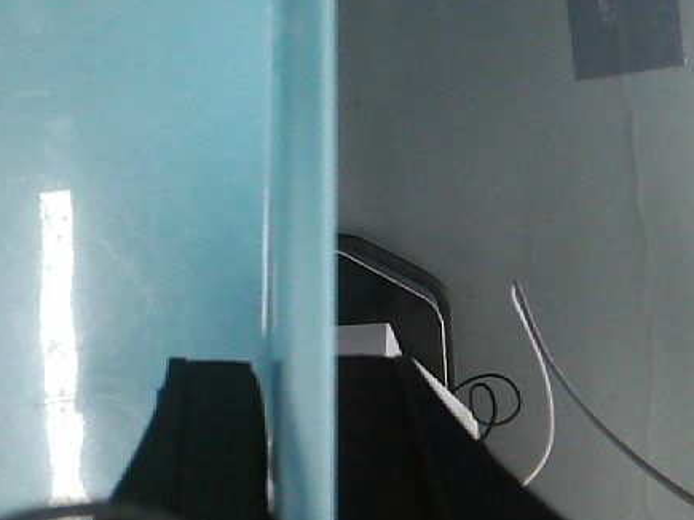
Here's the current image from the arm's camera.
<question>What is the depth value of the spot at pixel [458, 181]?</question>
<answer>Depth: 109.8cm.</answer>
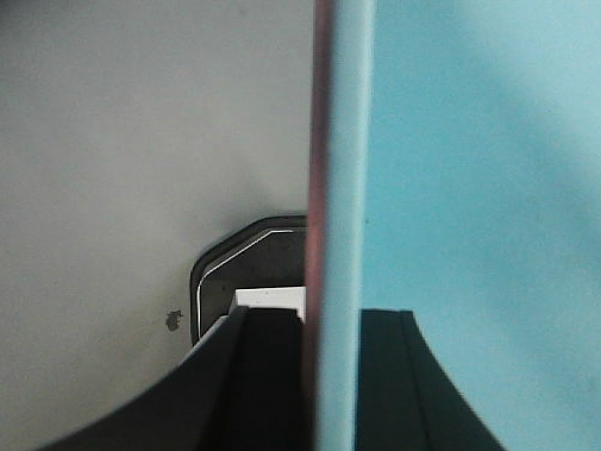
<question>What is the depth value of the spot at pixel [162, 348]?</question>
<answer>Depth: 106.0cm.</answer>
